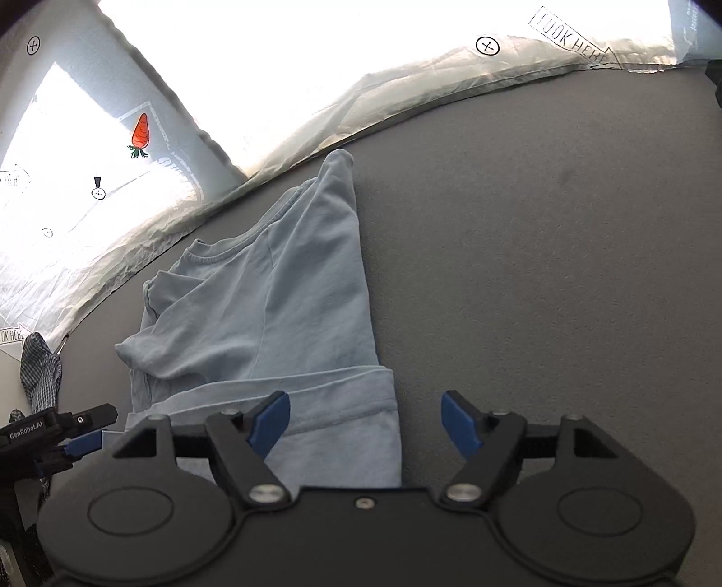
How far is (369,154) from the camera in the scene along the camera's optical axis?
1.093 ft

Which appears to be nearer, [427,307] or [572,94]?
[427,307]

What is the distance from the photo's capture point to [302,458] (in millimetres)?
167

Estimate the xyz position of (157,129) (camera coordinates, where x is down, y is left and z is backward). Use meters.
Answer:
(-0.234, 0.268, -0.317)

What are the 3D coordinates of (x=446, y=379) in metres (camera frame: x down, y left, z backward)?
(0.036, -0.043, -0.179)

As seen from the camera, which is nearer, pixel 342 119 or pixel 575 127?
pixel 575 127

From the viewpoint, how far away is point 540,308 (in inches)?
6.85

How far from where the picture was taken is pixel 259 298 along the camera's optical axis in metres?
0.25

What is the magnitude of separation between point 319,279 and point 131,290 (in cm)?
43.4

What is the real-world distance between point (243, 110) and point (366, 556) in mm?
423

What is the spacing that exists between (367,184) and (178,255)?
30.1 centimetres

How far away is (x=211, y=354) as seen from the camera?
232 millimetres

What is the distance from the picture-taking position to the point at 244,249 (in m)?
0.30

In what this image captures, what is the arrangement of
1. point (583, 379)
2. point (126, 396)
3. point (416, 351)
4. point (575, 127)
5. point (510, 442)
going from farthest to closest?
point (126, 396) > point (575, 127) > point (416, 351) > point (583, 379) > point (510, 442)

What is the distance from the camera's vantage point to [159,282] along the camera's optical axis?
11.73 inches

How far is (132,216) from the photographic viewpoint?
439mm

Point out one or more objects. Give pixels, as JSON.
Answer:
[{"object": "checked cloth", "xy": [41, 370]}]

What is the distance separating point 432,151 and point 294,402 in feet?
0.83
